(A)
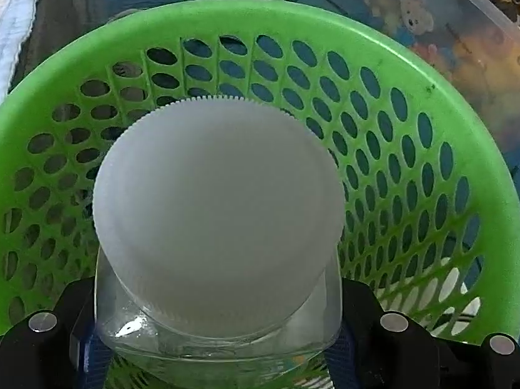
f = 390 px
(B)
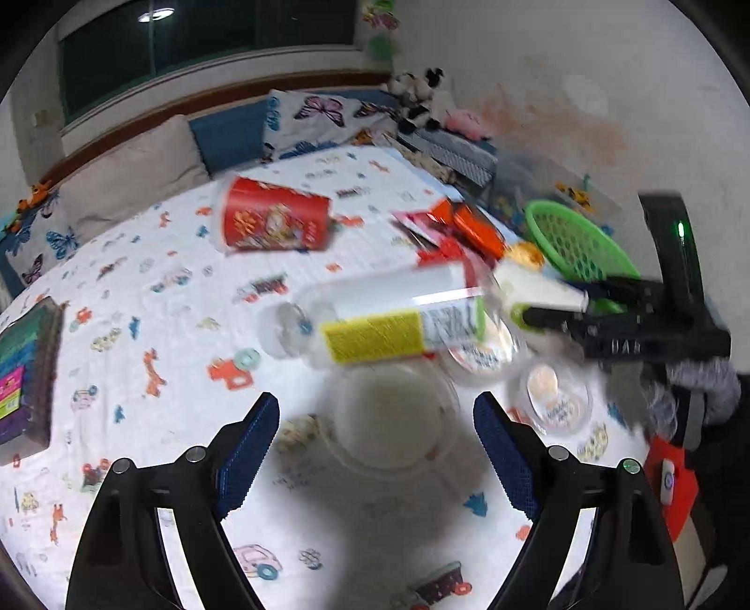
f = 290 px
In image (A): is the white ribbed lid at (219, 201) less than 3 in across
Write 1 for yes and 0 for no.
1
